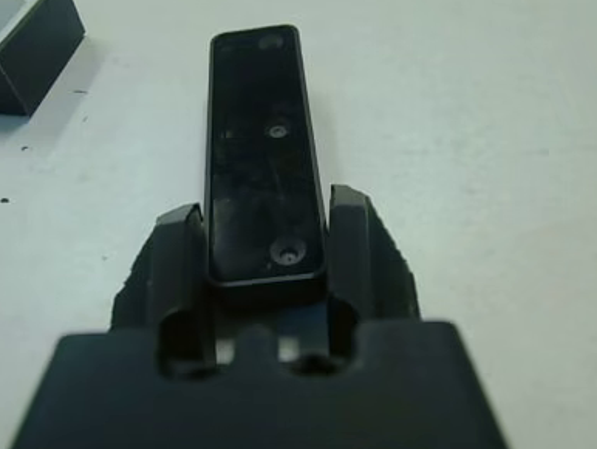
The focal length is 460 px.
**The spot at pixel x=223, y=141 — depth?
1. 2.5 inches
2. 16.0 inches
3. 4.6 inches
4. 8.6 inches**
3.

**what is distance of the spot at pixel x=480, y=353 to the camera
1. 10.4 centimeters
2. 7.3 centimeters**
1.

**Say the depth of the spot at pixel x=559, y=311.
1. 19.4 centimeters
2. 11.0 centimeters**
2.

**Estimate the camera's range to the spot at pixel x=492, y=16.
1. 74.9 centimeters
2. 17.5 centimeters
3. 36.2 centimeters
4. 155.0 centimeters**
2.

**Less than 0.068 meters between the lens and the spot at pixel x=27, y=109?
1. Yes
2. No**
2.

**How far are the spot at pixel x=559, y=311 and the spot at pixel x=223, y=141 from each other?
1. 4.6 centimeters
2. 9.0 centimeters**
2.

